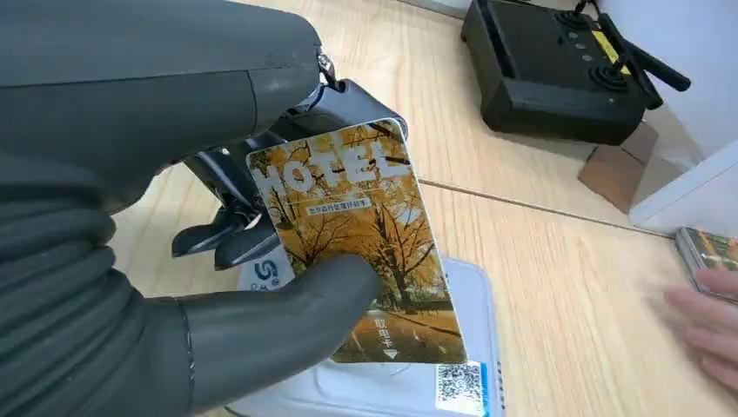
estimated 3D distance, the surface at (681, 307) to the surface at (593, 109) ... 6.4 in
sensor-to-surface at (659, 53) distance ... 18.3 in
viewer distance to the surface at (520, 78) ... 12.4 in
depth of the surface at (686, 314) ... 9.8 in
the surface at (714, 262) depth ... 11.1 in
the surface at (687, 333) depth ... 9.5 in
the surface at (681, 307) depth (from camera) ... 9.7 in
